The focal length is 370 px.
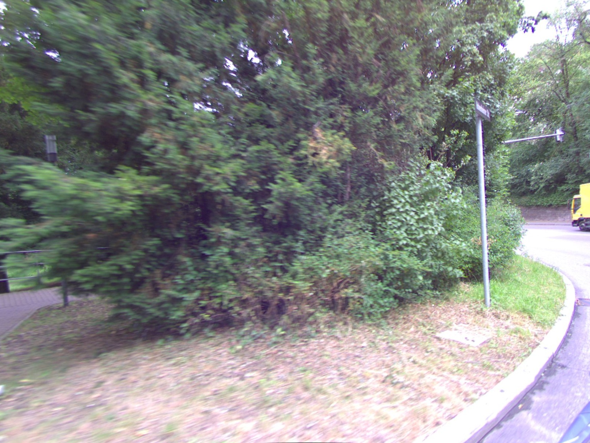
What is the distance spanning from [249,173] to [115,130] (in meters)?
1.40

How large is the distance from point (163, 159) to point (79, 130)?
140cm

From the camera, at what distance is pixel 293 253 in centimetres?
467

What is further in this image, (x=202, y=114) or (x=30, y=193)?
(x=202, y=114)

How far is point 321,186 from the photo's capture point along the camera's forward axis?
4.50 metres

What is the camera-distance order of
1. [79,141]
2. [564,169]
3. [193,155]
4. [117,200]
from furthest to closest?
[564,169]
[79,141]
[193,155]
[117,200]

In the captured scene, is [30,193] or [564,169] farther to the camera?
[564,169]

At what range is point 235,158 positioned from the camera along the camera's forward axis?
3755mm

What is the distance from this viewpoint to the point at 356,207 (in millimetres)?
5206

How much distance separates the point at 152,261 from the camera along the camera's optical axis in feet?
12.2

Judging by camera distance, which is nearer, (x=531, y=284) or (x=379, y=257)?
(x=379, y=257)

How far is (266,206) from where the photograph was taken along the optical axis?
3969mm

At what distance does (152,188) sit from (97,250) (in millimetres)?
846

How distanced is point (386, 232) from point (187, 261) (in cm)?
294

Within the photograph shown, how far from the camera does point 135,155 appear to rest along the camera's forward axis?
3.95m

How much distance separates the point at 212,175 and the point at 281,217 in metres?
1.11

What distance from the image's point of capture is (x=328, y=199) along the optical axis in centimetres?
506

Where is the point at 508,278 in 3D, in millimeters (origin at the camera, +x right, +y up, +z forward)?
(4483, -1156, 7516)

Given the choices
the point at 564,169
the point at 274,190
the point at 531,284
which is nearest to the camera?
the point at 274,190

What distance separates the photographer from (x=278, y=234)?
435 cm

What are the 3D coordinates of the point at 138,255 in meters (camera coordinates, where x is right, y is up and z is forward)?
(-1.54, -0.32, 3.67)

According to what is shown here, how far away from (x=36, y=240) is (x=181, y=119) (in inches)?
71.6

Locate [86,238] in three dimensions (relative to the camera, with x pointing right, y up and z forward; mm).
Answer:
(-2002, -154, 3609)
